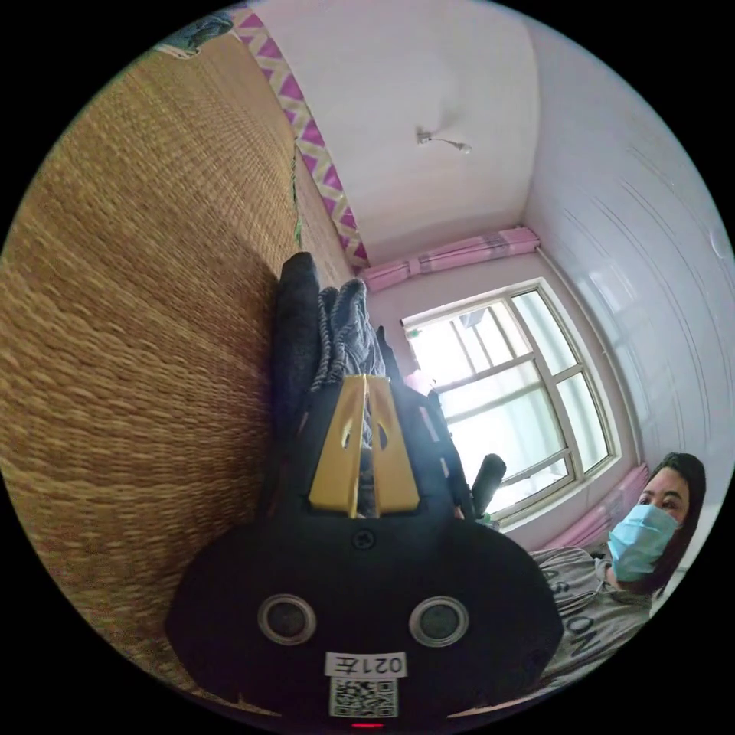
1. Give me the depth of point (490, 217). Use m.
2.87m.
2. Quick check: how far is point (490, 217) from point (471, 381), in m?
2.98m.
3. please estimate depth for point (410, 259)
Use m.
3.17m.
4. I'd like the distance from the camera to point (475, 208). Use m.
2.69m.
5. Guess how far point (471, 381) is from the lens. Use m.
2.95m.
